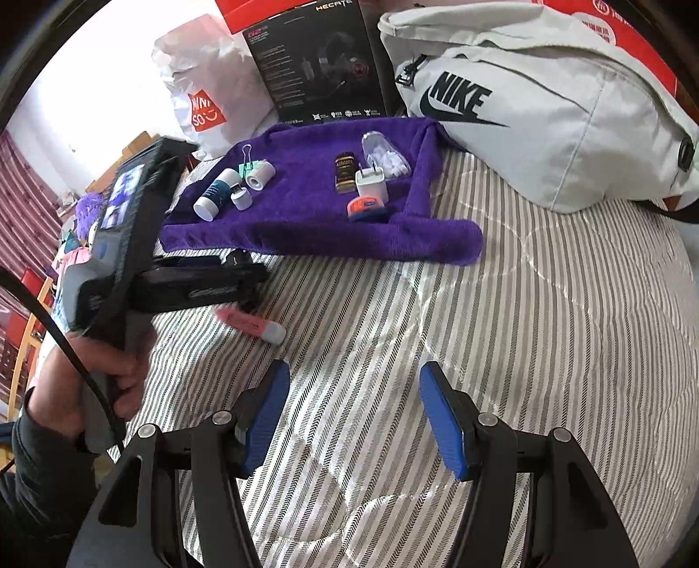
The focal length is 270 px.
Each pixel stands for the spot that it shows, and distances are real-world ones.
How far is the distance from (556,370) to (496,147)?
20.9 centimetres

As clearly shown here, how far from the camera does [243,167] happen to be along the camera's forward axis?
34.6 centimetres

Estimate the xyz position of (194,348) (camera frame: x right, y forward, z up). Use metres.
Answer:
(-0.152, 0.217, -0.049)

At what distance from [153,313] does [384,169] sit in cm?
24.0

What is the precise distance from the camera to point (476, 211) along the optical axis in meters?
0.225

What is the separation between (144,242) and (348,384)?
0.157 metres

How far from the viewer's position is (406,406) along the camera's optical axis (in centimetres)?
15.6

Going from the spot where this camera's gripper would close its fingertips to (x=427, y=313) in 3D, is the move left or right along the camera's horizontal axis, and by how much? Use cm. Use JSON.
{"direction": "right", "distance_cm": 5.0}

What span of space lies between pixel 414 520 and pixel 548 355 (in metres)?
0.138

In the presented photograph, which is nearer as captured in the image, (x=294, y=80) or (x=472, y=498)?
(x=472, y=498)

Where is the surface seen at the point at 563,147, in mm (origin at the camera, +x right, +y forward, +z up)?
(167, 141, 119)

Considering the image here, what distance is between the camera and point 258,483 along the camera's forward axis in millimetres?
146

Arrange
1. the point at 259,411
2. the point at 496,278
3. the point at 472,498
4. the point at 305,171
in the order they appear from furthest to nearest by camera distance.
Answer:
the point at 305,171, the point at 496,278, the point at 259,411, the point at 472,498

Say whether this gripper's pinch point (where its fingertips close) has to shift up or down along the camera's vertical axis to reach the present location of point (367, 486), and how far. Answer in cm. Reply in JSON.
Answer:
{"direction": "down", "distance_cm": 7.9}

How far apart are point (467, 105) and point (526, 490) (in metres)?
0.331

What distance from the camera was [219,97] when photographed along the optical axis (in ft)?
1.042

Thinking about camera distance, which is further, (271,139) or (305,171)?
(271,139)

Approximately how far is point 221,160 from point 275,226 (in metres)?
0.263

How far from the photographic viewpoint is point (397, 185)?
25.8 centimetres

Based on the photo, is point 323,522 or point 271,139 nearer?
point 323,522

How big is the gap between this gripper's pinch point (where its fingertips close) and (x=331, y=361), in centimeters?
5.8

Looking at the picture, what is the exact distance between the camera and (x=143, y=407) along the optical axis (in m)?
0.197

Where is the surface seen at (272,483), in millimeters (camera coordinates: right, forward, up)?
(-56, 144, -127)

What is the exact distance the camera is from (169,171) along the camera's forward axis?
0.116 metres

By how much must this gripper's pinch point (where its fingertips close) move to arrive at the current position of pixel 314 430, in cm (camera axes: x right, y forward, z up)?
(-2.8, 3.0, -5.1)

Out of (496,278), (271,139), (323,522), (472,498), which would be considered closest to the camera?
(472,498)

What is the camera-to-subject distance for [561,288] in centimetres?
16.7
